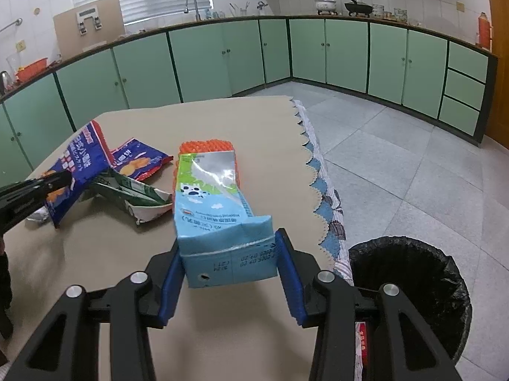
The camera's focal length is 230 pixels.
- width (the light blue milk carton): 0.04 m
